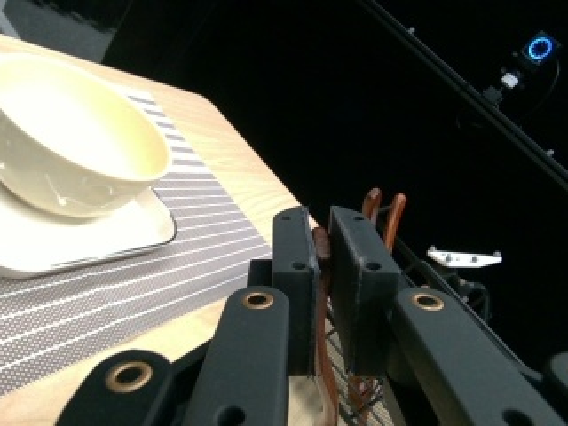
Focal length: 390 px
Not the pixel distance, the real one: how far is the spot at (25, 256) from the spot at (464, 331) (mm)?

250 mm

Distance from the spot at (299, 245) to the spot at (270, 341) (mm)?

34 mm

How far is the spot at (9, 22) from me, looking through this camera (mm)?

1733 mm

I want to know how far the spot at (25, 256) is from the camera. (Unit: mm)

230 mm

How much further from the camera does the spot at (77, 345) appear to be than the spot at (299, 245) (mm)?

124 mm

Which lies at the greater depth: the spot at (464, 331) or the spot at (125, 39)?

the spot at (125, 39)

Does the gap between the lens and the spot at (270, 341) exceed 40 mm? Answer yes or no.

yes

